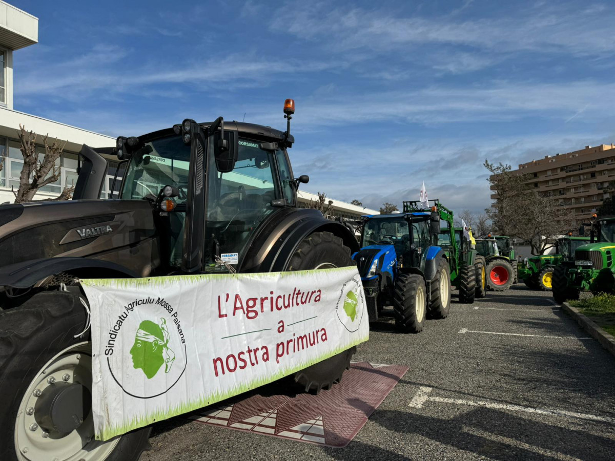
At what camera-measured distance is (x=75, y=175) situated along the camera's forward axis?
19.5 meters

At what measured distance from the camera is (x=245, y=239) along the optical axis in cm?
414

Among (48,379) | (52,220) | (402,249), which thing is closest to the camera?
(48,379)

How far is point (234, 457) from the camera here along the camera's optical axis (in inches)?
127

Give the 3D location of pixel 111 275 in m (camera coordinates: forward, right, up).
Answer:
(3.01, -1.27, -0.29)

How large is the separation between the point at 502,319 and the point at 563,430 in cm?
634

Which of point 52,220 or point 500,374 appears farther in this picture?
point 500,374

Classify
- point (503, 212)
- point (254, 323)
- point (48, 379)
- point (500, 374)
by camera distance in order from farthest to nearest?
point (503, 212) > point (500, 374) > point (254, 323) > point (48, 379)

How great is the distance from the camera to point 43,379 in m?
2.47

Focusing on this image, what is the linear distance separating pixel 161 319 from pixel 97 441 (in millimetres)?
756

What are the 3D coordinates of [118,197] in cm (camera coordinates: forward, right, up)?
(431, -176, 30)

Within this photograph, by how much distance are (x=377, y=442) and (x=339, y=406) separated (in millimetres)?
809

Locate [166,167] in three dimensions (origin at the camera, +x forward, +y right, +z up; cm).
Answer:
(405, -123, 55)

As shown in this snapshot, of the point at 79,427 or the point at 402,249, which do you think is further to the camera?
the point at 402,249

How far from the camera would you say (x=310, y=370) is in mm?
4340

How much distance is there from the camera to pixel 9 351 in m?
2.22

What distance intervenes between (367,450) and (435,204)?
859cm

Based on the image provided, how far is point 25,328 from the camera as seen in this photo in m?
2.30

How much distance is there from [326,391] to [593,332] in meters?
5.34

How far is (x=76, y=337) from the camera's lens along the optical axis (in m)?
2.51

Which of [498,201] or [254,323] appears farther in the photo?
[498,201]

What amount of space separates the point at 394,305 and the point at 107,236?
5393 mm

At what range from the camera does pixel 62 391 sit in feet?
8.14
